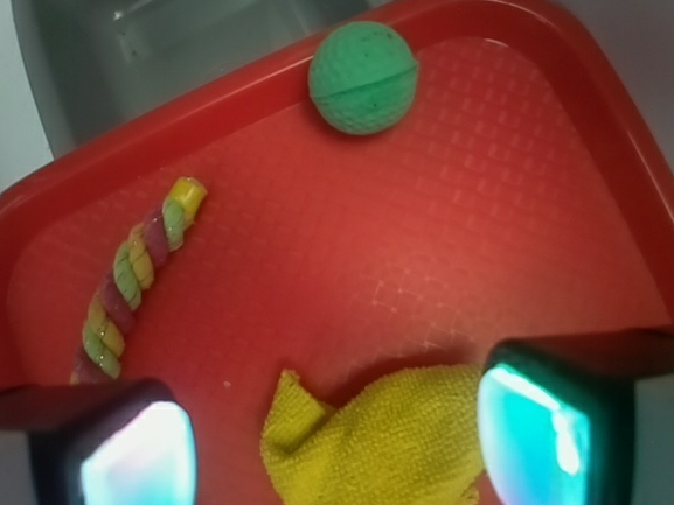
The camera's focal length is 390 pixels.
The surface at 161,309 is farther from the camera than the surface at 341,41 by 23 mm.
Looking through the camera, the surface at 169,194 is about 148 mm away.
The surface at 296,303 lies at roughly 152 mm from the camera.
Between the surface at 159,195 and the surface at 144,96, the lens is nearest to the surface at 159,195.
The camera is separated from the surface at 553,261 by 152 mm.
The surface at 161,309 lies at a distance from the surface at 169,194 of about 46 mm.
